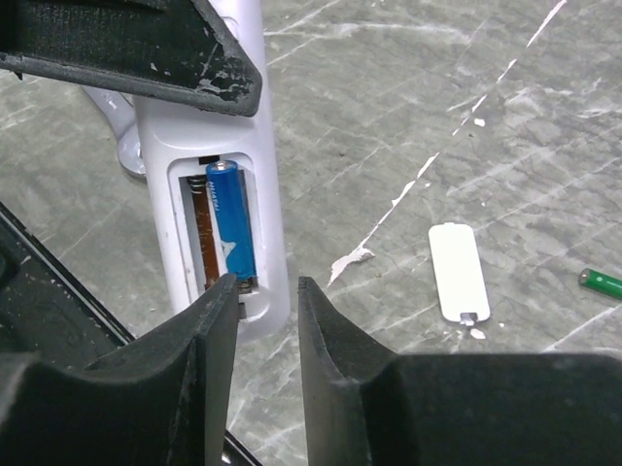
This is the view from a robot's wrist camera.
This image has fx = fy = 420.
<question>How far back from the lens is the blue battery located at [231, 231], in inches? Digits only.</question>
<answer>5.5</answer>
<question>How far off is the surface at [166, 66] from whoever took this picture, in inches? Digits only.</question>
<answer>4.5</answer>
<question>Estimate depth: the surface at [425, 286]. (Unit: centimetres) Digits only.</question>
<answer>25.9</answer>
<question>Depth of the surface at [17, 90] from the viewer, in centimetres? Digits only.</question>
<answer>30.2</answer>
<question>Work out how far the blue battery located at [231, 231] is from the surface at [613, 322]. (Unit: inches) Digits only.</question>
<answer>9.3</answer>
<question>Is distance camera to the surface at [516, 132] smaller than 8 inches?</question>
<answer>No.</answer>
